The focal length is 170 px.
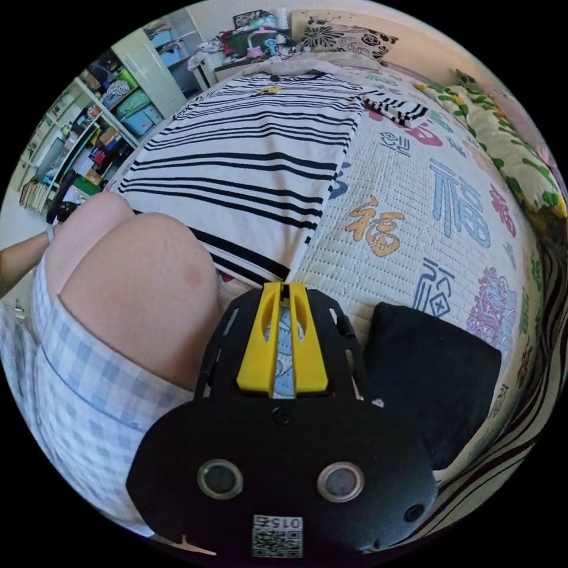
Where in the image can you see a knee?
(135, 278)

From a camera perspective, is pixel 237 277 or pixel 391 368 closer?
pixel 391 368

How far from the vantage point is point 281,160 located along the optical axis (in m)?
0.181

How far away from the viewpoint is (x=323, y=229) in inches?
6.43

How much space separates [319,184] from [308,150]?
6.9cm

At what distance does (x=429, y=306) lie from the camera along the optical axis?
132 millimetres

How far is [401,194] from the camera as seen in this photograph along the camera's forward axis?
15.0cm

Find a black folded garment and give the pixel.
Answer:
[432,372]

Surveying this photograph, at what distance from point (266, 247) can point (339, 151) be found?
0.162 m

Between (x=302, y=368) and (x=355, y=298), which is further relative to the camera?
(x=355, y=298)

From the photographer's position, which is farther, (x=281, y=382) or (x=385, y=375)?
(x=281, y=382)

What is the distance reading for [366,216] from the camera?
153 millimetres

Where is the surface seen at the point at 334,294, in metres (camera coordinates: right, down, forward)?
(0.049, 0.006, 0.152)

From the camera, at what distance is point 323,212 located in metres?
0.167

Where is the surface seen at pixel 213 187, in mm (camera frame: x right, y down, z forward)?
(-98, -144, 201)

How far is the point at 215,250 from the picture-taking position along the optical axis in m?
0.185

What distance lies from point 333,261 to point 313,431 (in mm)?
141

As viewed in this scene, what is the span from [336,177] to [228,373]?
215 mm

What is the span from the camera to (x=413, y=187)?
5.85 inches
